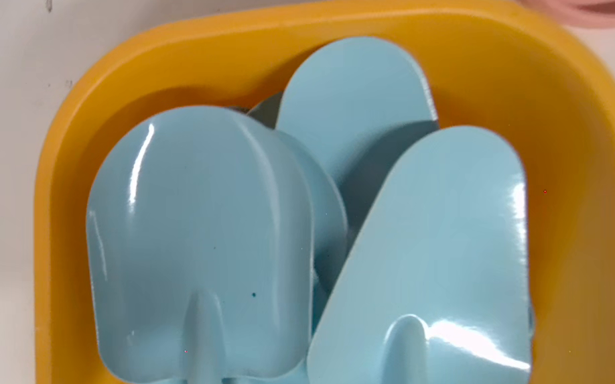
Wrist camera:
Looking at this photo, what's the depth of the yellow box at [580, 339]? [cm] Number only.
14.8
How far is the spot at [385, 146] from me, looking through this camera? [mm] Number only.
153
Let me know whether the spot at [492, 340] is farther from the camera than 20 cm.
no
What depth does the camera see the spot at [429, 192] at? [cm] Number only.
14.8
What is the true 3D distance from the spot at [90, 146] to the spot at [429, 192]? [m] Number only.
0.105
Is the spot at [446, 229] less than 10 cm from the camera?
no
